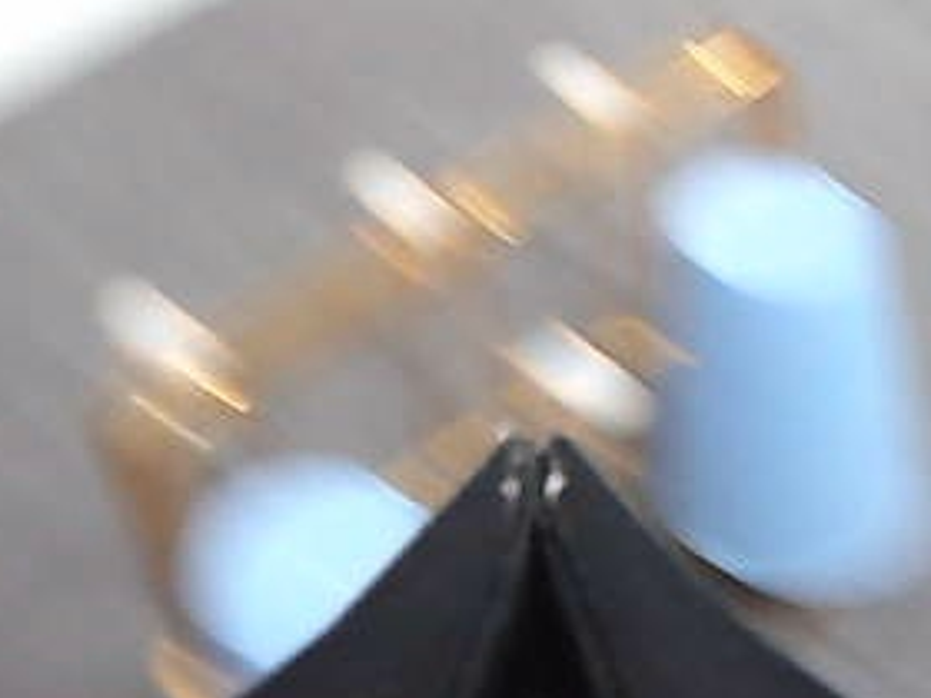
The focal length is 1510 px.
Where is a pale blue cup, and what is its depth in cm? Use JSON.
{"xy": [793, 466], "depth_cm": 45.3}
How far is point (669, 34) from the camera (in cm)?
77.3
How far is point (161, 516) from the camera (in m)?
0.39
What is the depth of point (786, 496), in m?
0.46
